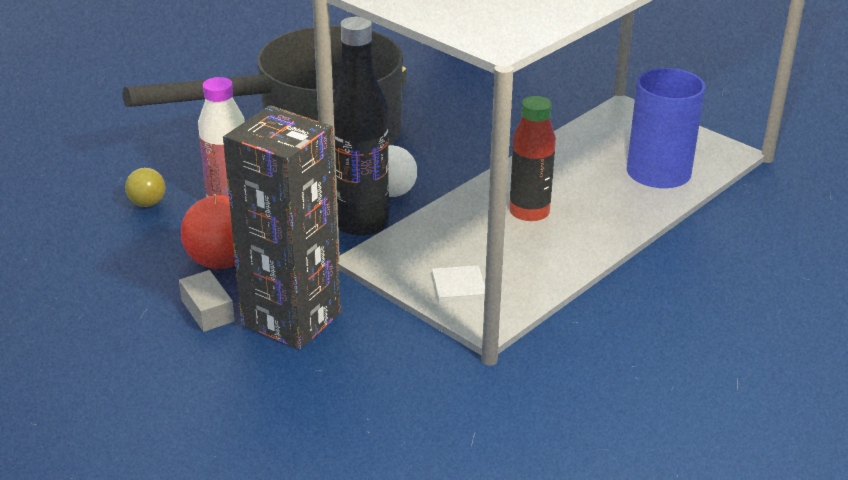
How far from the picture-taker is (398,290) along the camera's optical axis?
1.211m

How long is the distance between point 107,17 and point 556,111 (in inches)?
26.34

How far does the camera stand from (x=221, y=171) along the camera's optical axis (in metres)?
1.306

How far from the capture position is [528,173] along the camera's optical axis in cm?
127.8

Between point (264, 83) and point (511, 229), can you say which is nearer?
point (511, 229)

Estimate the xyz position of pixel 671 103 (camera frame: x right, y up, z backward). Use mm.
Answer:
(264, 145, -1306)

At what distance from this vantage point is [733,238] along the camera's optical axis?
130.3cm

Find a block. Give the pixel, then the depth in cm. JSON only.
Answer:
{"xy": [206, 300], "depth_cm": 116.8}

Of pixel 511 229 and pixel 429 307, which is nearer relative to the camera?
pixel 429 307

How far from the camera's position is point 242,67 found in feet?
5.307

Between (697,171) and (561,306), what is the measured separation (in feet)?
0.985

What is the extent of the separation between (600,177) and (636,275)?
17.5 cm

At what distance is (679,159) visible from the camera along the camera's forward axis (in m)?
1.348

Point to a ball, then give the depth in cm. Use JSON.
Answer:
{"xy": [145, 187], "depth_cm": 131.6}

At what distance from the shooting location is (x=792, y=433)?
1062 mm

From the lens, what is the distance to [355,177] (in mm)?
1261

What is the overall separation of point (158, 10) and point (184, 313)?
712 millimetres

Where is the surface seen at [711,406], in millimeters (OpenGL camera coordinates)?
(255, -148, -1089)

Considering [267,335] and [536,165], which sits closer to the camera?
[267,335]
